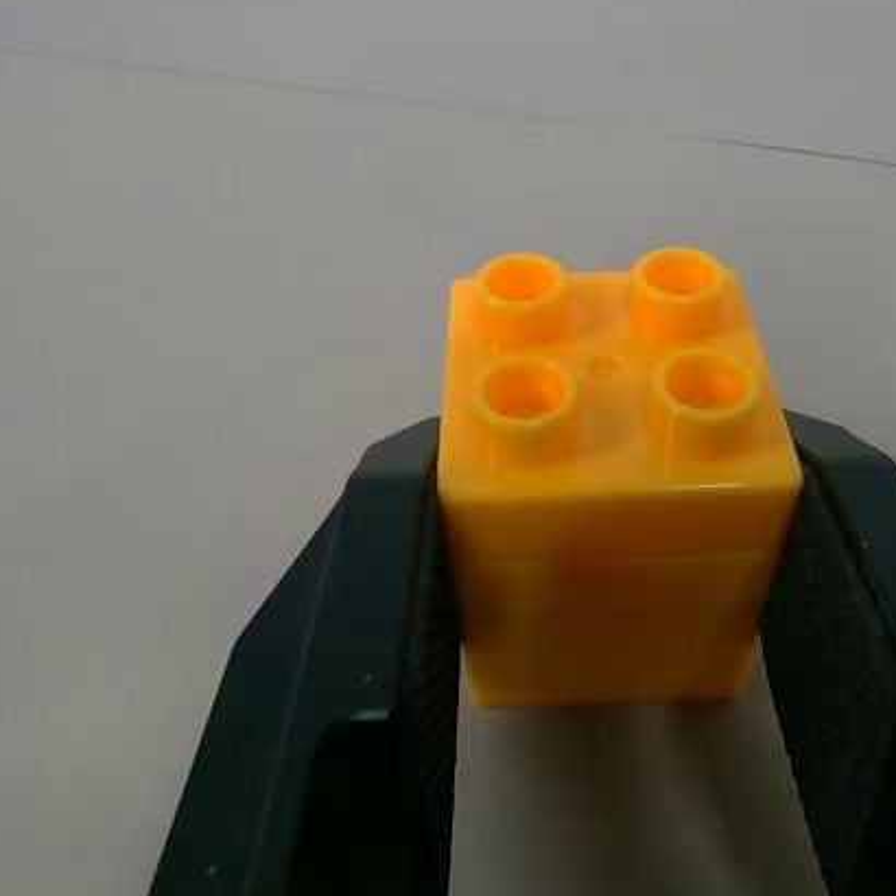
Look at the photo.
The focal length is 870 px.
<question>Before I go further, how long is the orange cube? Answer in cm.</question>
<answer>Approximately 4.6 cm.</answer>
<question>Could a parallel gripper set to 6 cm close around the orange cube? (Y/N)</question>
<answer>Y</answer>
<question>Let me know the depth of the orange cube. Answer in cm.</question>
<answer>7.3 cm, roughly.</answer>
